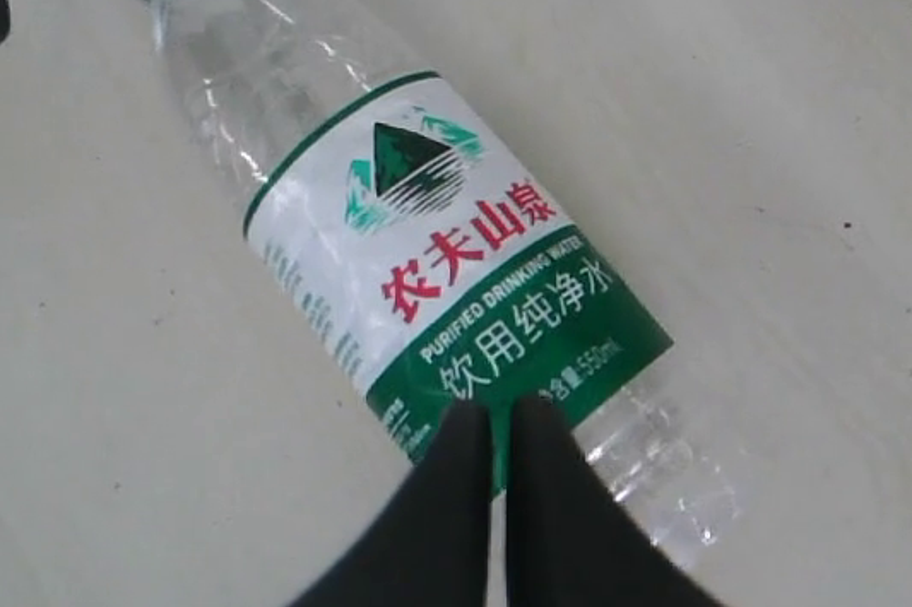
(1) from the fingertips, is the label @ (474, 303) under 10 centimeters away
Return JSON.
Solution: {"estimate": true}
